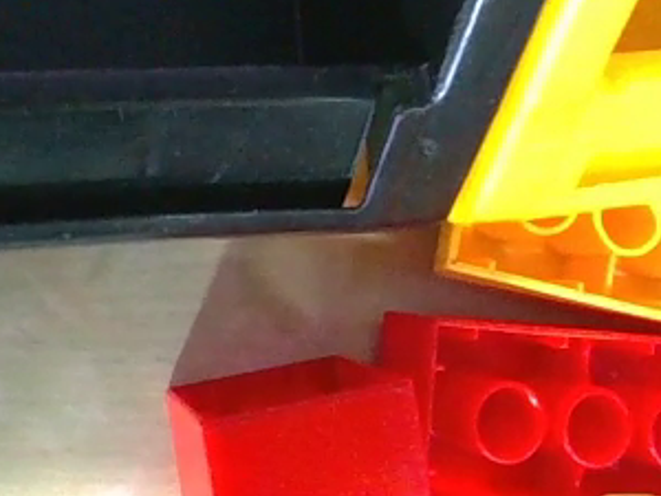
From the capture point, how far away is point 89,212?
4.43 inches

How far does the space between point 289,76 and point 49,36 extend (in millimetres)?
56

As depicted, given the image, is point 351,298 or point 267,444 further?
point 351,298

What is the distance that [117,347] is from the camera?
0.475ft

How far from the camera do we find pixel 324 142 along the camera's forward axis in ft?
0.37

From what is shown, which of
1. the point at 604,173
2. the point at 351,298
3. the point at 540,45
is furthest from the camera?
the point at 351,298

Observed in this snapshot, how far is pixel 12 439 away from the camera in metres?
0.14

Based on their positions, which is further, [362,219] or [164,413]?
[164,413]

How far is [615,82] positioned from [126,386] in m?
0.09

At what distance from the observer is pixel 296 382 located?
0.450 feet

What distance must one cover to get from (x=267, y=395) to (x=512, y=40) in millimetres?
61

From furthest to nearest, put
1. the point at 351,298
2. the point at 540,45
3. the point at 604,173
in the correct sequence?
1. the point at 351,298
2. the point at 604,173
3. the point at 540,45

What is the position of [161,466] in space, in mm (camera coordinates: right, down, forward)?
(-29, 37, 147)

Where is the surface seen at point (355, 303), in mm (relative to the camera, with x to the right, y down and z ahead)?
(4, 10, 160)

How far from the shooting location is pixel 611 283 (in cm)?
15.4

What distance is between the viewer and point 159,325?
0.483ft

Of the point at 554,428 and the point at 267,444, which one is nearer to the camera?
the point at 267,444

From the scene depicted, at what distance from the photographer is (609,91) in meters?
0.12

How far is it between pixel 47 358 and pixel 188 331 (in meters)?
0.02

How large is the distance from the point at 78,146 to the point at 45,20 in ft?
0.16

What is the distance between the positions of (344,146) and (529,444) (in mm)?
63

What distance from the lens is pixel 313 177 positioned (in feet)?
0.38

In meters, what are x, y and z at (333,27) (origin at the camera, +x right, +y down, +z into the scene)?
(0.000, -0.035, 0.139)
